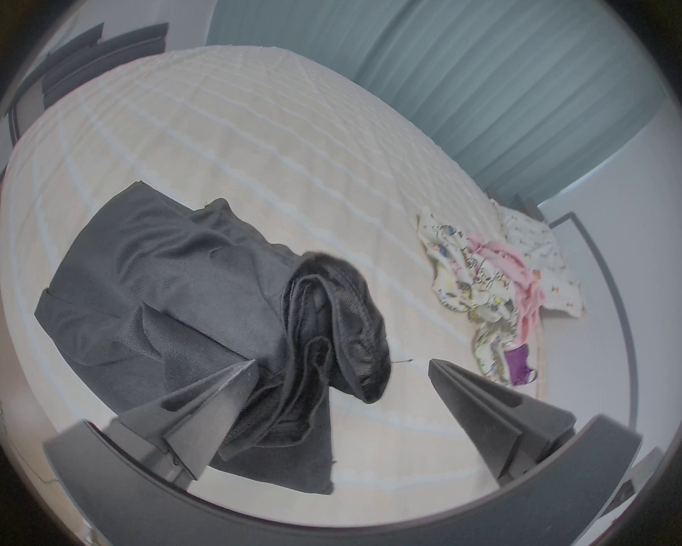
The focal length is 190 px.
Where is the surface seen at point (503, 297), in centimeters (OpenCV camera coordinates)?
(30.3, 4.5, 27.8)

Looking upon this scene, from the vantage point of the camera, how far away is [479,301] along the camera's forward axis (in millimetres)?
283

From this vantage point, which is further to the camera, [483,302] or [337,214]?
[483,302]

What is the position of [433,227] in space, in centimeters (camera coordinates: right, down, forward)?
(16.4, -8.0, 30.5)

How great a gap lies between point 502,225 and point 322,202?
1.06 meters

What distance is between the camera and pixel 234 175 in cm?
20.1

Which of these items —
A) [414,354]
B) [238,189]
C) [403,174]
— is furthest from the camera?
[403,174]

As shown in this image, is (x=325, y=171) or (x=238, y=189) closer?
(x=238, y=189)

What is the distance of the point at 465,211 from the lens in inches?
21.28

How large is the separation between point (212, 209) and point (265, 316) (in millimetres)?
119

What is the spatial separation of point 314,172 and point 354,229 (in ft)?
0.37

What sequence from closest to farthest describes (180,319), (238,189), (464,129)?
(180,319) < (238,189) < (464,129)

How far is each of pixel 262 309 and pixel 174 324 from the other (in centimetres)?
6.7

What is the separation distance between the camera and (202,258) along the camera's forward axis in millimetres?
128

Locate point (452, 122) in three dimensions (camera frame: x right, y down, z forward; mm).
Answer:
(748, -1012, 916)

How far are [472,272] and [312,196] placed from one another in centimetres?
30.5

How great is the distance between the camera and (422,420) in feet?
0.62

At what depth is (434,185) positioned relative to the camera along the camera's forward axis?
0.49m

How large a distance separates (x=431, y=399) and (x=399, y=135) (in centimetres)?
76.2

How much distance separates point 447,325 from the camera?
0.28m

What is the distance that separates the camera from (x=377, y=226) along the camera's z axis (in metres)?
0.28

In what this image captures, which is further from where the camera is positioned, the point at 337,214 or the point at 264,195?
the point at 337,214

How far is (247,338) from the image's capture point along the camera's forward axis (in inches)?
4.71
